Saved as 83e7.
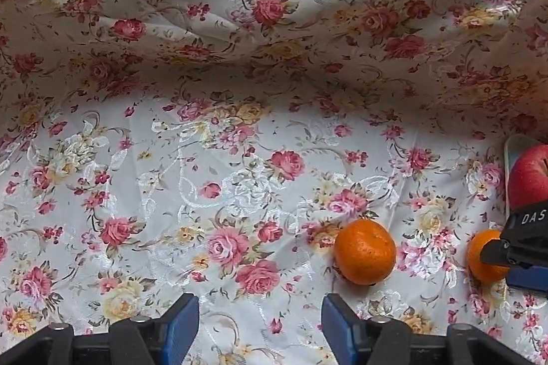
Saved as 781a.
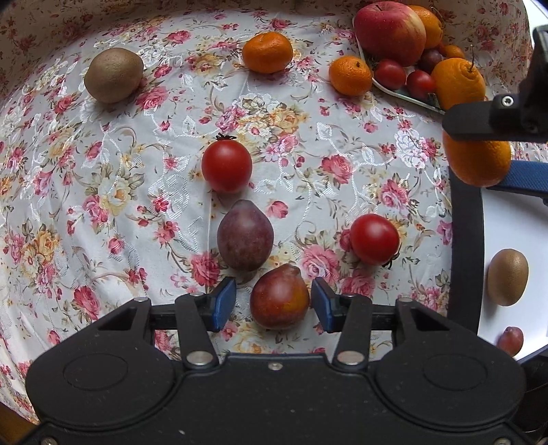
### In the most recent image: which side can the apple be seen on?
right

